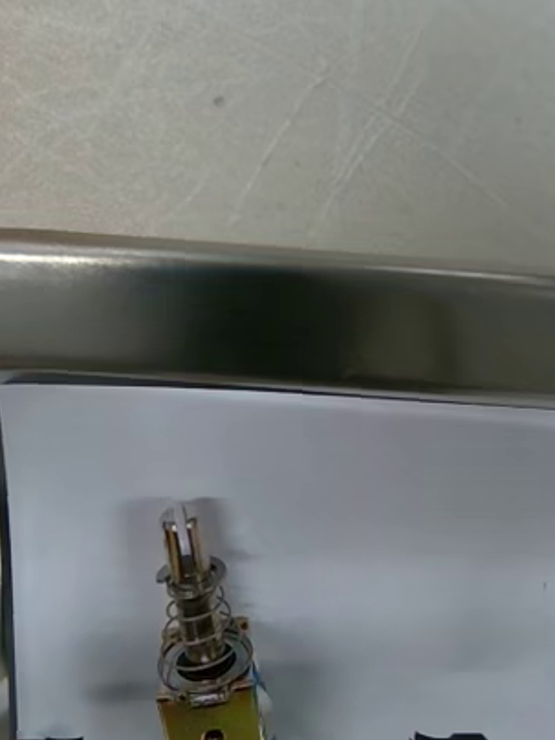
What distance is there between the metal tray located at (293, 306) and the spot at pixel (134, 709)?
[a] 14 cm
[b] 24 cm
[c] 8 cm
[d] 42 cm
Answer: [c]
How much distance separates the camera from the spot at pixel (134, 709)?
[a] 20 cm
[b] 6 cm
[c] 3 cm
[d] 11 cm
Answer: [d]
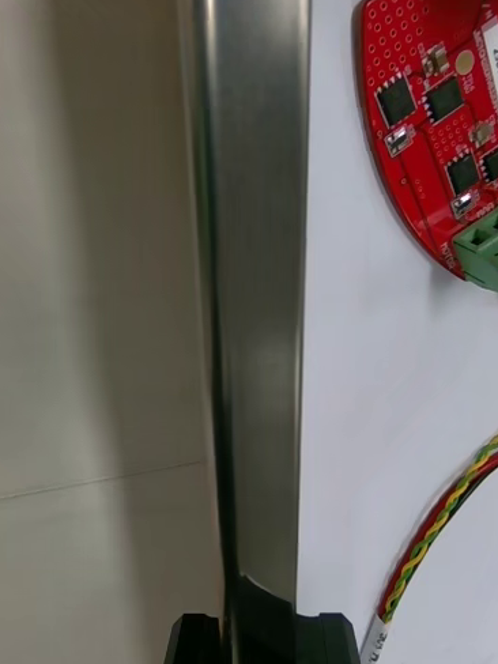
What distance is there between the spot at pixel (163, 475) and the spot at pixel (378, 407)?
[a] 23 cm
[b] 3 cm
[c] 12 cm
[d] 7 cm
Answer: [d]
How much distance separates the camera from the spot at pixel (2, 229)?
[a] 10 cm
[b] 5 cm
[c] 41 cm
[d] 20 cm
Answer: [a]
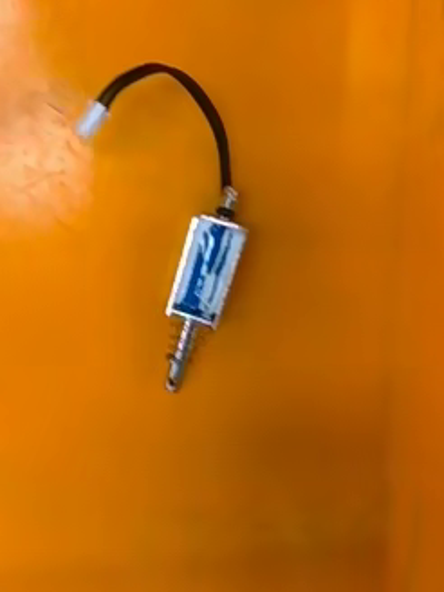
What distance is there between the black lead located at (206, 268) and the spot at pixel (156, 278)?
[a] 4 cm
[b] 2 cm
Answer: [b]
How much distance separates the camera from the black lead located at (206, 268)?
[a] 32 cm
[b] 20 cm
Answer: [b]
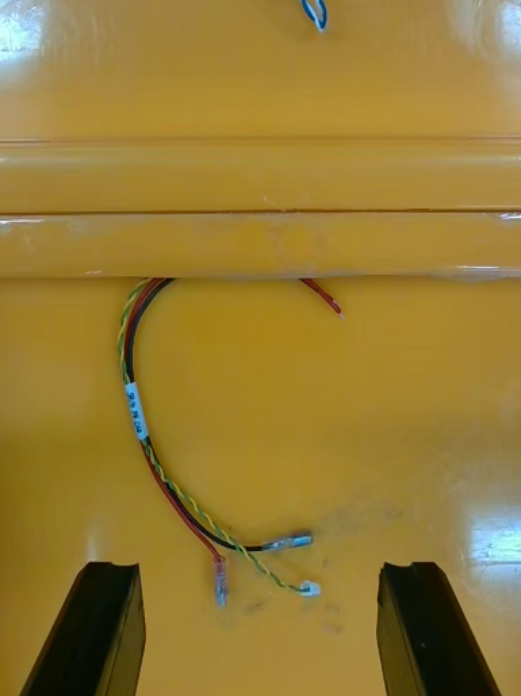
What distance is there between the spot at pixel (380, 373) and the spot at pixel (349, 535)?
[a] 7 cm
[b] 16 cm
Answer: [a]
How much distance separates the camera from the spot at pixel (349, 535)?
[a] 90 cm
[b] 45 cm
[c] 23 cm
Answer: [c]
